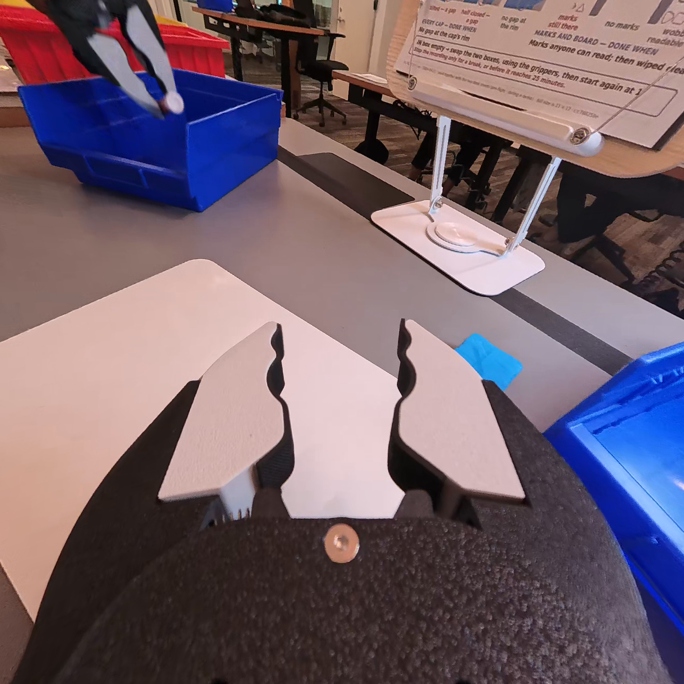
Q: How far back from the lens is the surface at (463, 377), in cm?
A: 9.2
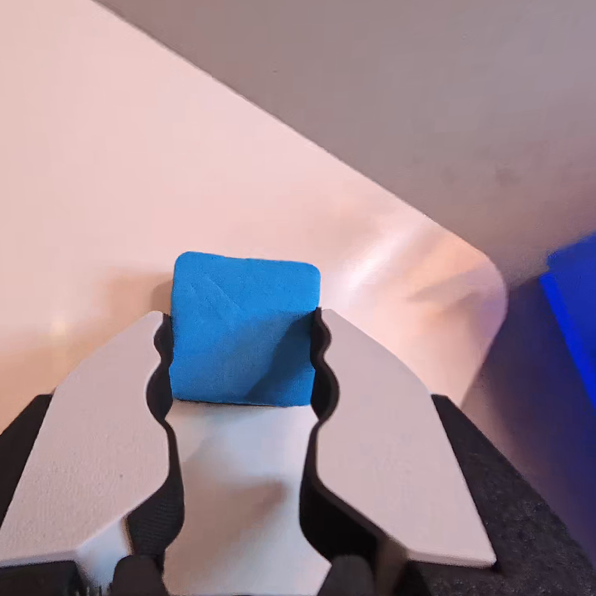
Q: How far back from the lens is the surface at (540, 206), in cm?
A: 20.2
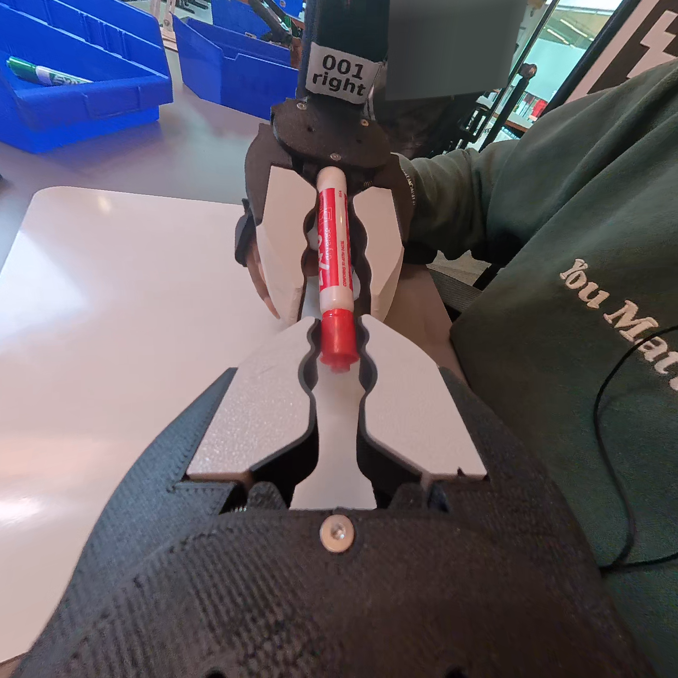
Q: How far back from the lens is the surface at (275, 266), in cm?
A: 14.0
